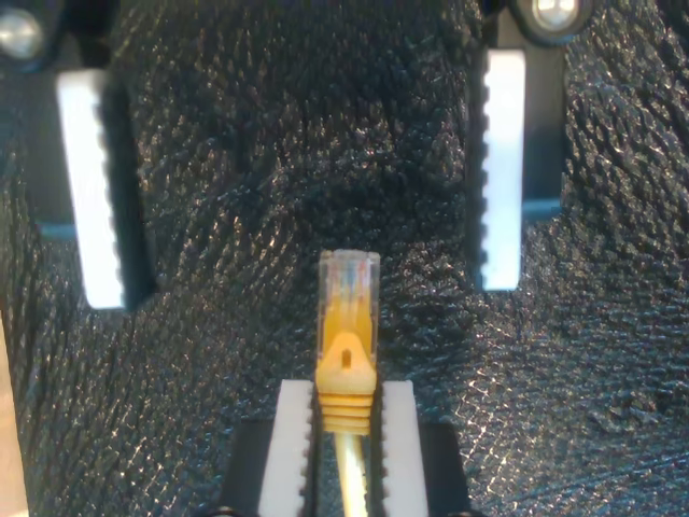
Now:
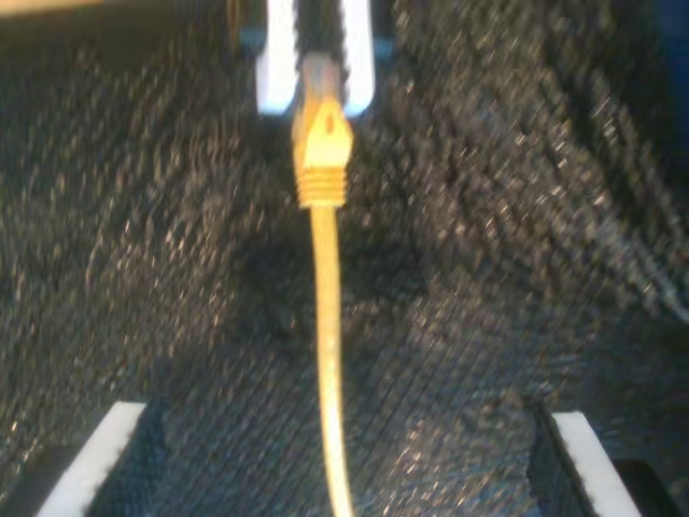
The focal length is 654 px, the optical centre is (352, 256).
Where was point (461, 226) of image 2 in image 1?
[578, 208]
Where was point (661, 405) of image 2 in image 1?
out of view
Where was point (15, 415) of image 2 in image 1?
[114, 423]
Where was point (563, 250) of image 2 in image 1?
out of view
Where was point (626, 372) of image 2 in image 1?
out of view
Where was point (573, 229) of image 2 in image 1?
out of view
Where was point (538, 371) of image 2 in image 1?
[672, 368]
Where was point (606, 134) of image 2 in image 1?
out of view
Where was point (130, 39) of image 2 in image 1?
[205, 21]
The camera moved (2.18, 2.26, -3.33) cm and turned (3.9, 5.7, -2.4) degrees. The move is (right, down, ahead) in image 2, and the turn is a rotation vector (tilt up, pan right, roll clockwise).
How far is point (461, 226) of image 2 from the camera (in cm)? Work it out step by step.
Same point in image 1: (578, 208)
Lens distortion: small
Without the rotation = (578, 208) rotated by (-3.9, -5.7, 2.4) degrees = (508, 261)
Parallax in x = 508 - 461 = 47 px
Pixels from centre = 508 - 352 = 156 px
Depth = (focal length · move right - pixels from centre · move ahead) / parallax = (654 · 2.18 - 156 · (-3.33)) / 47 = (1425.72 - (-519.48)) / 47 = 1945.2 / 47 = 41.4 cm
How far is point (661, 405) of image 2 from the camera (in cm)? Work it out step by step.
Same point in image 1: out of view, so can't triangulate
Depth ≈ 40.7 cm
